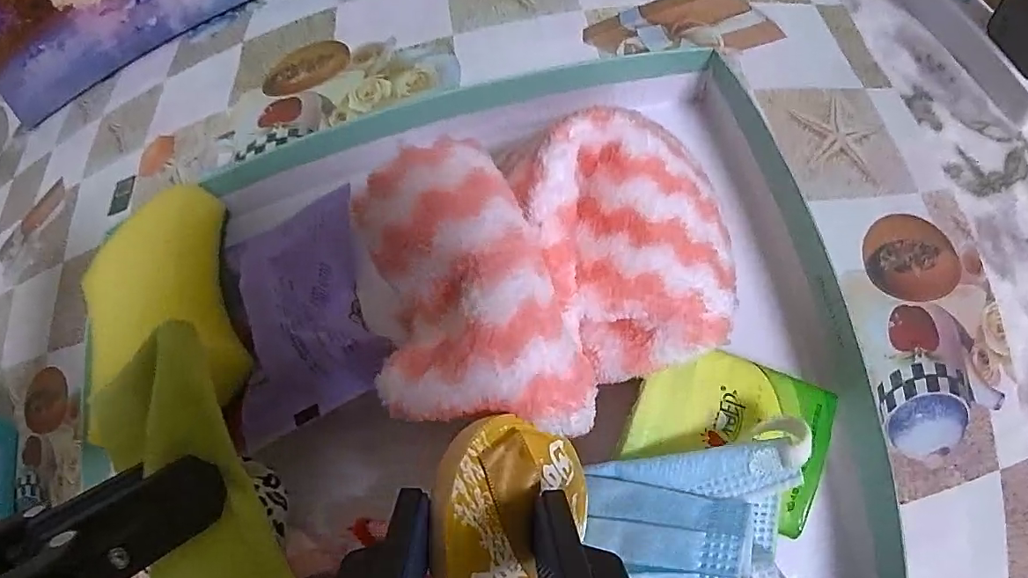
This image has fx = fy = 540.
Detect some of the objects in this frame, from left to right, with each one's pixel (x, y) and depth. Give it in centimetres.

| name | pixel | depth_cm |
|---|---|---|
| yellow sponge | [160, 267] | 17.5 |
| purple packet | [315, 352] | 16.4 |
| pink striped fuzzy cloth | [596, 250] | 14.3 |
| green packet | [718, 397] | 14.5 |

